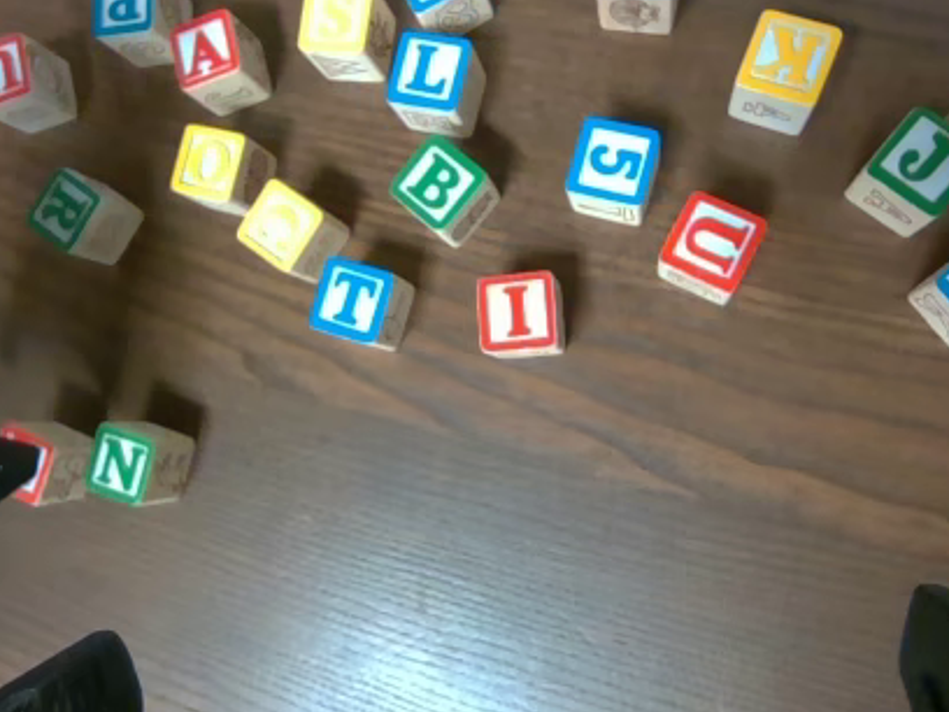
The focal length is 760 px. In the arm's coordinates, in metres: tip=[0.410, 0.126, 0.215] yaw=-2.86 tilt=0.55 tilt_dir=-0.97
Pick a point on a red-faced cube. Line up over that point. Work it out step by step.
Red-faced cube: pixel (524, 331)
Going straight down, the gripper lands at: (597, 527)
Gap right in the picture ≈ -0.025 m
Gap up in the picture ≈ 0.076 m
Picture right, in the arm's axes = (cos(yaw), sin(yaw)) = (cos(-2.86), sin(-2.86)) = (-0.961, -0.278)
Picture up, in the arm's axes = (-sin(yaw), cos(yaw)) = (0.278, -0.961)
Move = gap right × picture right + gap up × picture up = -0.025 × (-0.961, -0.278) + 0.076 × (0.278, -0.961) = (0.045, -0.066) m
Target = tip + move = (0.410, 0.126) + (0.045, -0.066) = (0.455, 0.060) m
Length of the move = √(0.045² + (-0.066)²) = 0.080 m
Lined up before the move (within 0.02 m)? 0.080 ≥ 0.02, so no
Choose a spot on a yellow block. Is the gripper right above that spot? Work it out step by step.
Yellow block: pixel (796, 43)
Going straight down, the gripper lands at: (597, 527)
Gap right in the picture ≈ 0.075 m
Gap up in the picture ≈ 0.178 m
Picture right, in the arm's axes = (cos(yaw), sin(yaw)) = (cos(-2.86), sin(-2.86)) = (-0.961, -0.278)
Picture up, in the arm's axes = (-sin(yaw), cos(yaw)) = (0.278, -0.961)
Move = gap right × picture right + gap up × picture up = 0.075 × (-0.961, -0.278) + 0.178 × (0.278, -0.961) = (-0.023, -0.192) m
Target = tip + move = (0.410, 0.126) + (-0.023, -0.192) = (0.387, -0.066) m
Length of the move = √((-0.023)² + (-0.192)²) = 0.193 m
Lined up (within 0.02 m)? 0.193 ≥ 0.02, so no
